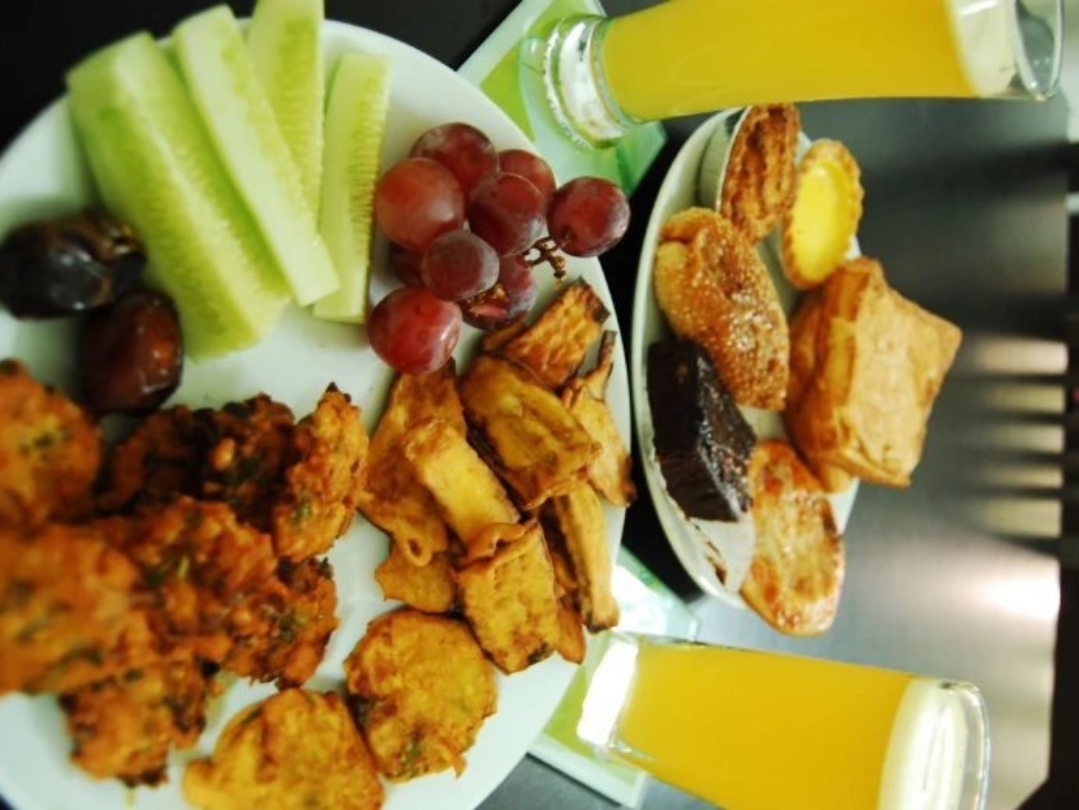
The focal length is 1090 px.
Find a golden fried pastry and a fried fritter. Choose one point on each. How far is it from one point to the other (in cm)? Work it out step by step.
Golden fried pastry: at (871, 377), depth ≈ 52.4 cm
Fried fritter: at (394, 471), depth ≈ 36.8 cm
Gap in the image plane ≈ 21.2 cm
Depth gap = 52.4 - 36.8 = 15.6 cm
Straight-line distance = √(gap in the image plane² + depth gap²) = √(21.2² + 15.6²) = 26.3 cm
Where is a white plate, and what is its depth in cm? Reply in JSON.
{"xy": [658, 330], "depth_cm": 45.7}
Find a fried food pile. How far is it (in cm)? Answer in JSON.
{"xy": [509, 487], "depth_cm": 39.2}
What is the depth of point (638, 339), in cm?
44.3
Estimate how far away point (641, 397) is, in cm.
44.8
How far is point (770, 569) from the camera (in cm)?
50.9
